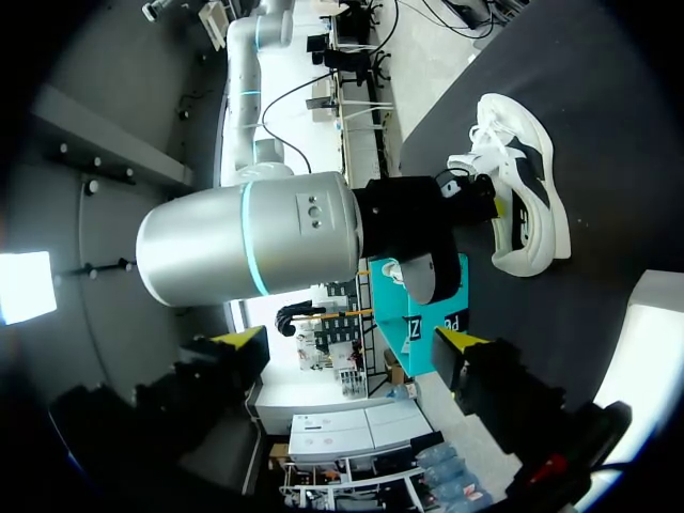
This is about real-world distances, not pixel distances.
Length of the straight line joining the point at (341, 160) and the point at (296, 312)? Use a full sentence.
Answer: Taking depth into account, the point at (341, 160) and the point at (296, 312) are 223 centimeters apart.
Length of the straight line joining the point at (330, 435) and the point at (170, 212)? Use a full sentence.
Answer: Taking depth into account, the point at (330, 435) and the point at (170, 212) are 324 centimeters apart.
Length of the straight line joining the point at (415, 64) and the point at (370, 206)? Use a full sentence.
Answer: Taking depth into account, the point at (415, 64) and the point at (370, 206) are 250 centimeters apart.
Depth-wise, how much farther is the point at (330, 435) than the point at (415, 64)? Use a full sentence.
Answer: Depth-wise, the point at (330, 435) exceeds the point at (415, 64) by 58 centimeters.
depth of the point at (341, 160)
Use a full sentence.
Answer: The z-distance from the camera to the point at (341, 160) is 317 centimeters.
